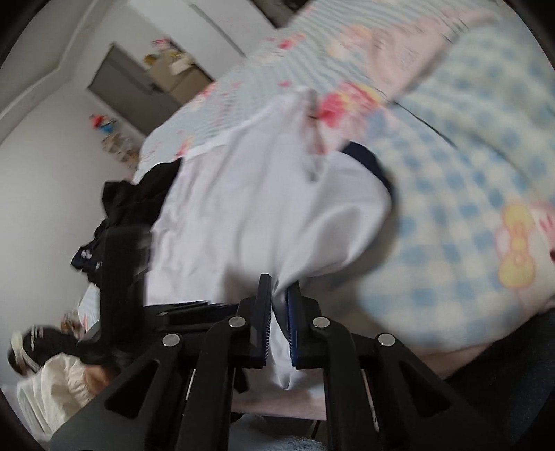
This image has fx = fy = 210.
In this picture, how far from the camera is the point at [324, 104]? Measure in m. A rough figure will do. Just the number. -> 0.28
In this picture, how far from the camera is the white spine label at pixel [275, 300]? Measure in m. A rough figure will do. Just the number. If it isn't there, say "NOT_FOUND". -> NOT_FOUND
